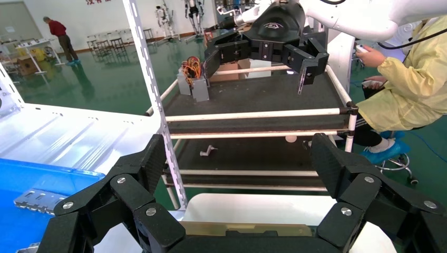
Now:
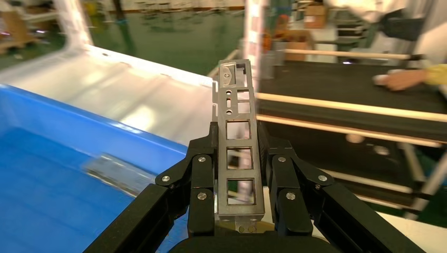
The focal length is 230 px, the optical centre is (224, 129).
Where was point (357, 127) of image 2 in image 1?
[277, 130]
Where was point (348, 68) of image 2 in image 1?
[275, 79]
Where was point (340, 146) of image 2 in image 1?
[280, 147]
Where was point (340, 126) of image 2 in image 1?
[264, 131]
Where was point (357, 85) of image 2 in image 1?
[280, 94]
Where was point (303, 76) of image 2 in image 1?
[235, 93]
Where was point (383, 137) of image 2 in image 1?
[300, 134]
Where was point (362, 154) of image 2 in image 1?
[300, 150]
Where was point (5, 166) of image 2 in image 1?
out of view
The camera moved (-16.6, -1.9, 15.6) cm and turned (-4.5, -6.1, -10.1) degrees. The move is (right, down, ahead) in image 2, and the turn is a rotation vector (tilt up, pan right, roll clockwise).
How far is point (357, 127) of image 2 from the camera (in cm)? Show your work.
Same point in image 1: (277, 130)
Lens distortion: small
Without the rotation = (277, 130) rotated by (4.5, 6.1, 10.1) degrees = (304, 124)
Shift in x = 304 - 357 = -53 px
Pixels from centre = 304 - 224 = 80 px
Depth = (focal length × move right - pixels from centre × move ahead) / shift = (230 × (-16.6) - 80 × 15.6) / (-53) = (-3818 - 1248) / (-53) = -5066 / (-53) = 95.6 cm
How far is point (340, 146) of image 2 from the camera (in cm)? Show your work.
Same point in image 1: (280, 147)
Lens distortion: small
Without the rotation = (280, 147) rotated by (4.5, 6.1, 10.1) degrees = (304, 141)
Shift in x = 304 - 340 = -36 px
Pixels from centre = 304 - 224 = 80 px
Depth = (focal length × move right - pixels from centre × move ahead) / shift = (230 × (-16.6) - 80 × 15.6) / (-36) = (-3818 - 1248) / (-36) = -5066 / (-36) = 140.7 cm
